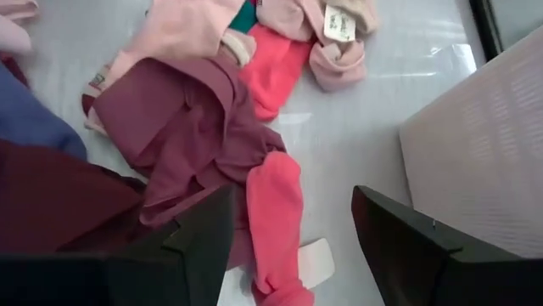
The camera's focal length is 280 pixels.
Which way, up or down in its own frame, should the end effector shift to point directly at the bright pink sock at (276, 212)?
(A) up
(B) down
B

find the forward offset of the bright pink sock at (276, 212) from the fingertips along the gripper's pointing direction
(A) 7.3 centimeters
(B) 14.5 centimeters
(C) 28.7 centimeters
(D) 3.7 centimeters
A

